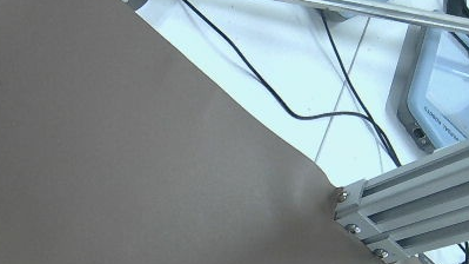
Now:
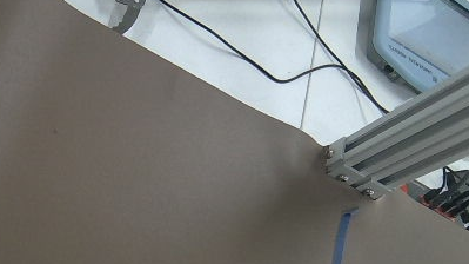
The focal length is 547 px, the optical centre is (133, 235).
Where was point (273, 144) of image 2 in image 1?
[276, 169]
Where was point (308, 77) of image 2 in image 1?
[329, 119]
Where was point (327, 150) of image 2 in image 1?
[340, 192]
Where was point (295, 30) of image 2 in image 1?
[324, 67]
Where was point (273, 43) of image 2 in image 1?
[297, 73]
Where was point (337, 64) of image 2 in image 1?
[364, 114]
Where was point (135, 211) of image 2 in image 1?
[81, 206]
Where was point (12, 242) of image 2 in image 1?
out of view
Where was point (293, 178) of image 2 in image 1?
[292, 216]
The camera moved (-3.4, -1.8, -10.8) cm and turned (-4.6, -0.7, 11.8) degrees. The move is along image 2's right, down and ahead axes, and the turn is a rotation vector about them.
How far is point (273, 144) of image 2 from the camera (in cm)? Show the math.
Match in image 1: (276, 169)
Lens distortion: small
Without the rotation = (276, 169) rotated by (4.6, 0.7, -11.8) degrees = (264, 95)
Parallax in y = 95 - 144 = -49 px
Pixels from centre = 95 - 235 = -140 px
Depth = (focal length * move down - pixels from centre * move ahead) / parallax = (547 * (-1.8) - (-140) * (-10.8)) / (-49) = (-984.6 - 1512) / (-49) = -2496.6 / (-49) = 51.0 cm
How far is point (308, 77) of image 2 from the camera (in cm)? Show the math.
Match in image 1: (329, 119)
Lens distortion: small
Without the rotation = (329, 119) rotated by (4.6, 0.7, -11.8) degrees = (308, 32)
Parallax in y = 32 - 77 = -45 px
Pixels from centre = 32 - 235 = -203 px
Depth = (focal length * move down - pixels from centre * move ahead) / parallax = (547 * (-1.8) - (-203) * (-10.8)) / (-45) = (-984.6 - 2192.4) / (-45) = -3177 / (-45) = 70.6 cm
